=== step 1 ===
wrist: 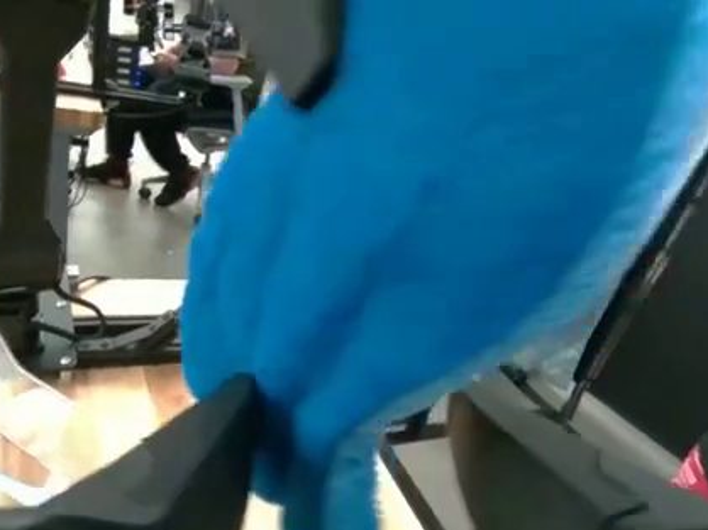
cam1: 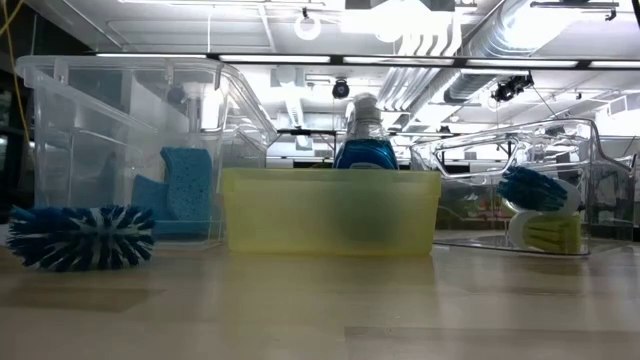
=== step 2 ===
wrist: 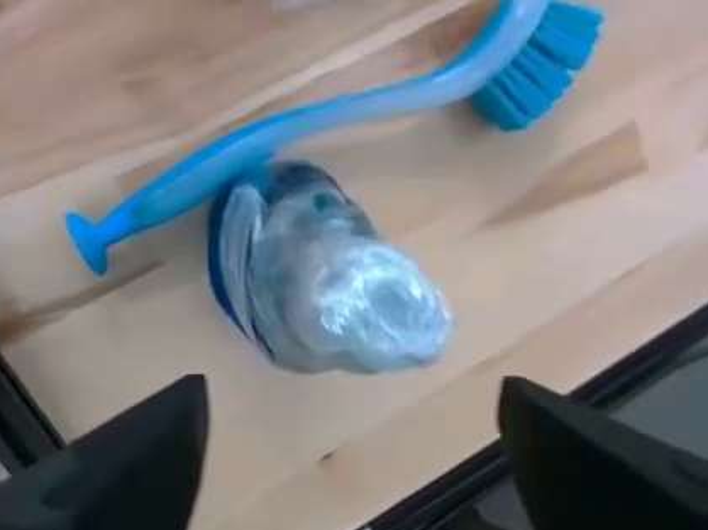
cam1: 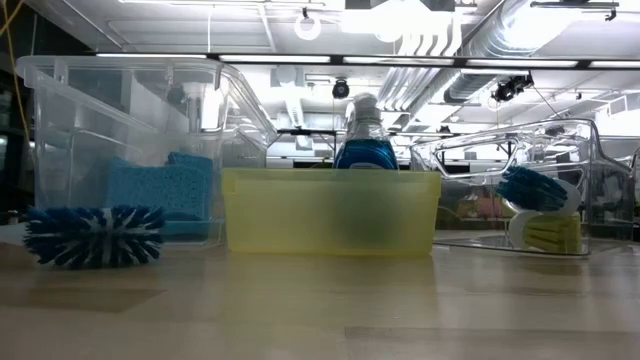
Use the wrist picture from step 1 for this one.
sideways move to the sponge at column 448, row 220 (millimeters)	right: 6
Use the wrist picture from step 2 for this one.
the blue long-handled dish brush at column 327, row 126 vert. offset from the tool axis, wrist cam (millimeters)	up: 48
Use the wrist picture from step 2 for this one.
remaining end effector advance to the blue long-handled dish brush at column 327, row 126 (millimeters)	168
